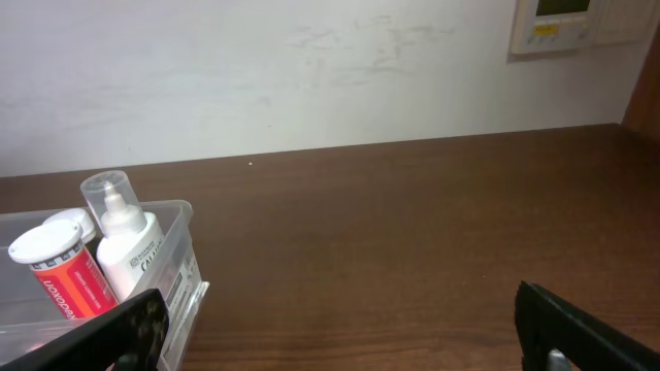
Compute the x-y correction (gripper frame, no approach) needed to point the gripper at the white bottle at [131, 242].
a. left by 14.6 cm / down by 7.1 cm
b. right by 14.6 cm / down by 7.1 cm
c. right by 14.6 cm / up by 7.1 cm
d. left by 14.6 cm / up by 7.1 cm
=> a.
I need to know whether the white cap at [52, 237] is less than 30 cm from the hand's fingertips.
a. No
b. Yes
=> b.
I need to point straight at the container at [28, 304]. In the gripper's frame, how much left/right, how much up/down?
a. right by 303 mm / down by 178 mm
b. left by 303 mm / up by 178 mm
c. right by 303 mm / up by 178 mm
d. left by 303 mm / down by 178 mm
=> d.
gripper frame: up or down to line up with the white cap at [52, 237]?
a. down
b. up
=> a.
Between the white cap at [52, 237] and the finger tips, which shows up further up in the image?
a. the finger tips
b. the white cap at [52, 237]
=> b.
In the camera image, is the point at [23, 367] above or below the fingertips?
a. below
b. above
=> a.
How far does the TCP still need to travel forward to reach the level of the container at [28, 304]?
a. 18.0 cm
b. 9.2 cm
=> a.
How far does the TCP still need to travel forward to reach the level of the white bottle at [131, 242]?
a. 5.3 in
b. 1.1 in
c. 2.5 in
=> a.
